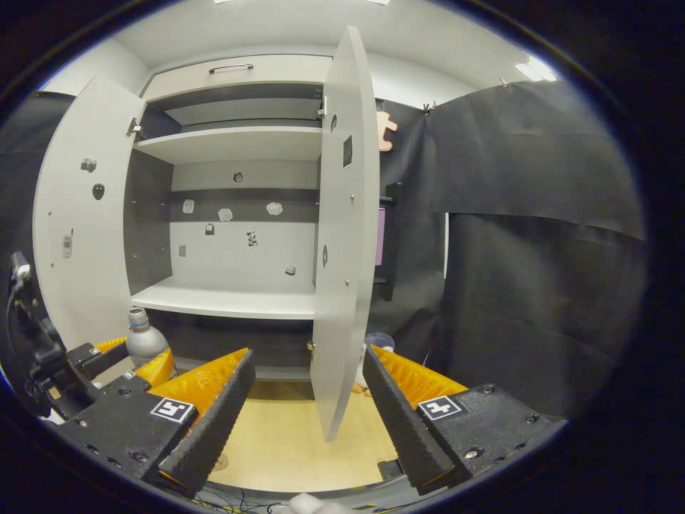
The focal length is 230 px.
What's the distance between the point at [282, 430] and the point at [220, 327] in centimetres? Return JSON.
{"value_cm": 45.8}
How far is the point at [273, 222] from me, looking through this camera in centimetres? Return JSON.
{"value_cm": 66.3}
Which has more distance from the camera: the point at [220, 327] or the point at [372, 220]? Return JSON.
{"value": "point at [220, 327]"}
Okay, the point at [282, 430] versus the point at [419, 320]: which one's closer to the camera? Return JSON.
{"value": "point at [282, 430]"}
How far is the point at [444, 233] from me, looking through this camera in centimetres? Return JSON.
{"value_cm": 106.9}
